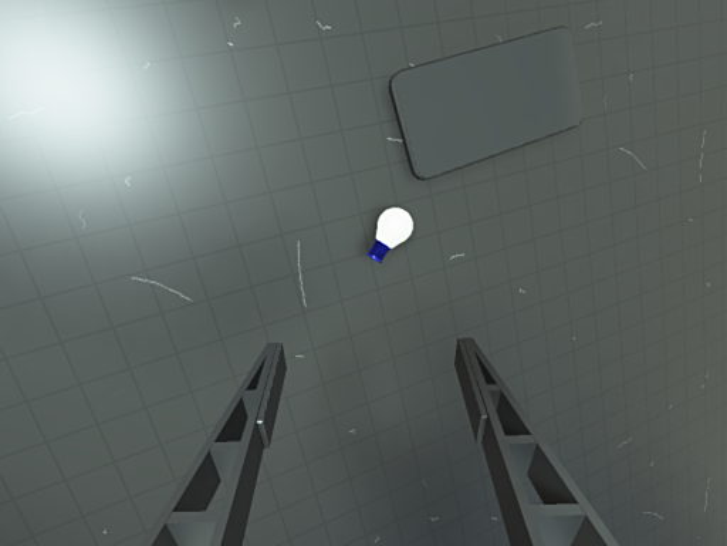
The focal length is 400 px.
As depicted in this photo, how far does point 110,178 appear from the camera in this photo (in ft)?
0.717

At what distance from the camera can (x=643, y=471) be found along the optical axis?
40.5 centimetres

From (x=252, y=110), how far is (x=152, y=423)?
0.201 metres

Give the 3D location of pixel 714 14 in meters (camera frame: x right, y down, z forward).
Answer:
(0.296, -0.217, 0.334)

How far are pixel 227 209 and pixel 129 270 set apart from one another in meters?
0.065

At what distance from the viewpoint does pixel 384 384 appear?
11.57 inches

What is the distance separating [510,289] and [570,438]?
164mm

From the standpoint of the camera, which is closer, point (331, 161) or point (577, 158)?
point (331, 161)

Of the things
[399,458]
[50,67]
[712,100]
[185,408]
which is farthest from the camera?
[712,100]

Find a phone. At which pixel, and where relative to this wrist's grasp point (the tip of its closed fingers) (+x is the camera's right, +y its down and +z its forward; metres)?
[486,101], offset (0.082, -0.146, 0.129)

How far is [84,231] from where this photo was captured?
21.9 cm

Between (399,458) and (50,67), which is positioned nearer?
(50,67)

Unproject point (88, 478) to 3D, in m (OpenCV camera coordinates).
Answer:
(-0.167, 0.124, 0.241)

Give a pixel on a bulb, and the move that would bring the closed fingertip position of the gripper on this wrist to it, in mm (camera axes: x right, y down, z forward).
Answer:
(391, 232), offset (15, -55, 110)

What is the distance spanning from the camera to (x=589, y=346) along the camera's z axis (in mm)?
353

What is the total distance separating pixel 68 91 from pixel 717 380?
0.604 meters

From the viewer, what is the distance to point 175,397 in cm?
24.9

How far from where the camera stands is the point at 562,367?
1.138 feet

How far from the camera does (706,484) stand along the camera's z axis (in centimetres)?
44.3
